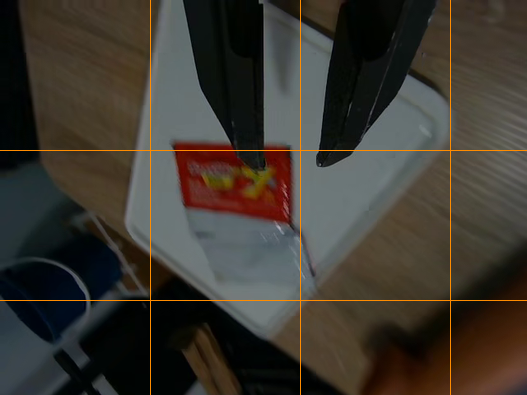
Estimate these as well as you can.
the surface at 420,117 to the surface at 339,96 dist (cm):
7.8
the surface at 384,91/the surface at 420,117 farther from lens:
surface at 420,117
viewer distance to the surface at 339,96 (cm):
8.0
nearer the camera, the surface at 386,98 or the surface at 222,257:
surface at 386,98
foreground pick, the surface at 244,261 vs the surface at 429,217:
surface at 429,217
